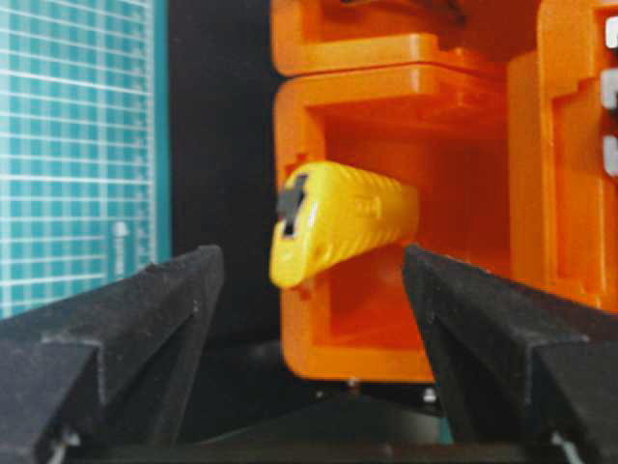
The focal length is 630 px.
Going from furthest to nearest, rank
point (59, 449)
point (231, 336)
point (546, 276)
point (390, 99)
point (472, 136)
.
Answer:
point (231, 336) > point (472, 136) > point (390, 99) > point (546, 276) > point (59, 449)

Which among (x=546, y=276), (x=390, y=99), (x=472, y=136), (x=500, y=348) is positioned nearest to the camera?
(x=500, y=348)

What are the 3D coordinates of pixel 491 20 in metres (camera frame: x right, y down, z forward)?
(0.101, -0.121, 0.343)

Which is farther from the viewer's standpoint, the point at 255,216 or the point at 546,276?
the point at 255,216

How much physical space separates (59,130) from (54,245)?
0.056 m

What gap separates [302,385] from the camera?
0.398 metres

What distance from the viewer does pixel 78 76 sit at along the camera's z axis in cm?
31.5

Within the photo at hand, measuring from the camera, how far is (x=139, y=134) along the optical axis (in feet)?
1.108

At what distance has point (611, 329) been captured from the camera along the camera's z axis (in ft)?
0.317

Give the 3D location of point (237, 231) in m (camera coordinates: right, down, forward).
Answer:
(-0.042, -0.006, 0.381)

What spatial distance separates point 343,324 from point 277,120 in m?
0.082

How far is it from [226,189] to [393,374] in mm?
203

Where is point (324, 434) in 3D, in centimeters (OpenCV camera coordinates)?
(1.3, 12.6, 41.0)

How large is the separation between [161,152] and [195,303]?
0.784 ft

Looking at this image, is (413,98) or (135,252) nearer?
(413,98)

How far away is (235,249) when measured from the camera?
1.245 feet

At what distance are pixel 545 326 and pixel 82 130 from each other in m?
0.274

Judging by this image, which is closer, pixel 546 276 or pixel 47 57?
pixel 546 276

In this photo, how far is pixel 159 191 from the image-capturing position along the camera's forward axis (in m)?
0.345

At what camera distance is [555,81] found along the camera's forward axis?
16.1cm

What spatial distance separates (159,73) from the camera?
0.348 meters

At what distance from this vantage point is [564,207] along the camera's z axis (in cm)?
16.3

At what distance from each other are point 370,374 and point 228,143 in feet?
0.694
